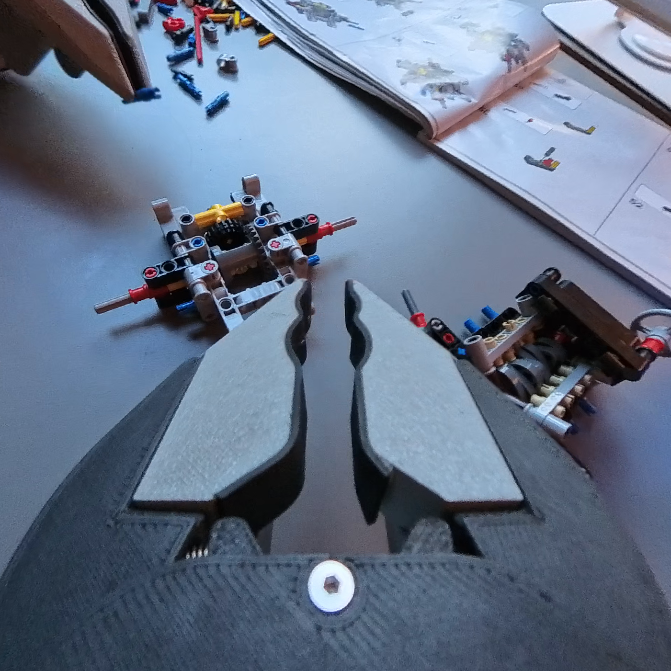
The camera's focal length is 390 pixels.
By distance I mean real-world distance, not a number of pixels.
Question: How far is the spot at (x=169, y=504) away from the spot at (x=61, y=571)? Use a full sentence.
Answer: From the spot at (x=169, y=504) to the spot at (x=61, y=571) it is 0.016 m.

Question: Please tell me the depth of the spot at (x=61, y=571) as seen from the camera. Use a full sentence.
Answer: In camera coordinates, the spot at (x=61, y=571) has a depth of 0.055 m.

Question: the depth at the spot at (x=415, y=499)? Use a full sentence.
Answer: Measured from the camera, the spot at (x=415, y=499) is 0.067 m away.

